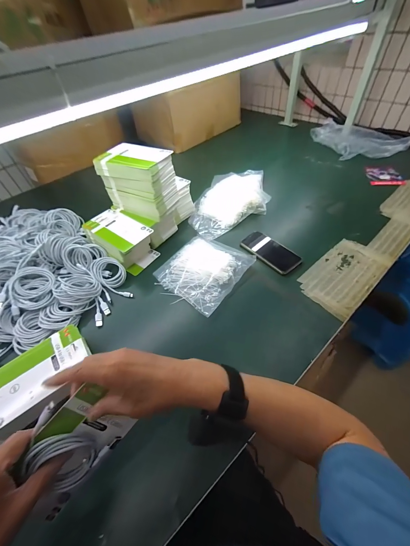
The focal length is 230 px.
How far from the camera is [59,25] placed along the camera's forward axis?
874mm

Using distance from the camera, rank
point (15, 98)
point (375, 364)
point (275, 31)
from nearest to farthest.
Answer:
point (15, 98)
point (275, 31)
point (375, 364)

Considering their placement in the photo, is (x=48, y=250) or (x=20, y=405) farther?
(x=48, y=250)

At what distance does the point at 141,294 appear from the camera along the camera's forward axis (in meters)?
0.613

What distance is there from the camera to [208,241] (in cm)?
66.4

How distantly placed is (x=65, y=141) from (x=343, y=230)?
1.090 m

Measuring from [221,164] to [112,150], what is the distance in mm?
595

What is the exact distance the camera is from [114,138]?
3.334 ft

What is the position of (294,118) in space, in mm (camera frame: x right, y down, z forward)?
(483, -831, 1218)

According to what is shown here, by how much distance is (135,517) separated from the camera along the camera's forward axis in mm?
390

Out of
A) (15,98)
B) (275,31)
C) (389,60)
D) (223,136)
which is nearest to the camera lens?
(15,98)

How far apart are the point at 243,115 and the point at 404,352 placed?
4.714 feet

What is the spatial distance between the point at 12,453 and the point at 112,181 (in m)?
0.571

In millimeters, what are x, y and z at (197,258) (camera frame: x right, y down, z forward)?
(-20, -40, 625)

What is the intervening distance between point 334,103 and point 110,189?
1.162 m

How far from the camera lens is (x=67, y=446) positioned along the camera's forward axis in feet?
0.902

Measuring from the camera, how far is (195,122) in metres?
1.071

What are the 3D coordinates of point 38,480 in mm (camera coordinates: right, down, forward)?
(-183, 229, 249)

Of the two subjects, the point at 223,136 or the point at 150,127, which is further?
the point at 223,136

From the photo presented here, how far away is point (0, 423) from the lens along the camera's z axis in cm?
35.2

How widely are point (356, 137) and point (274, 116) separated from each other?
0.556 m

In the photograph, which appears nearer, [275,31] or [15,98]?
[15,98]

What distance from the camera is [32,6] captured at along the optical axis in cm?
79.2
